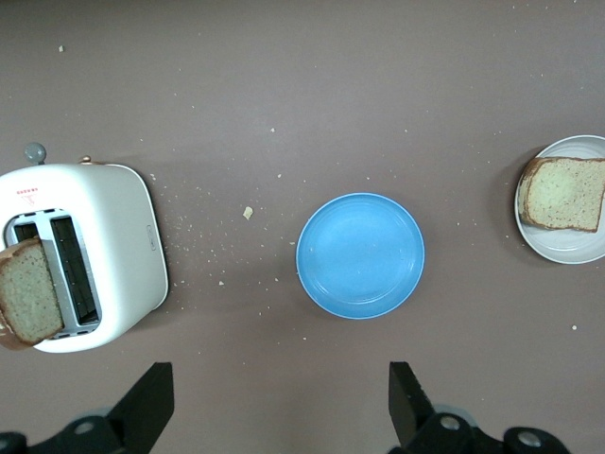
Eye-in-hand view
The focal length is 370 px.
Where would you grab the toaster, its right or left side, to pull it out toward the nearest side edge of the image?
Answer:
left
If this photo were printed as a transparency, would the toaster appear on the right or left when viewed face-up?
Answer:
left
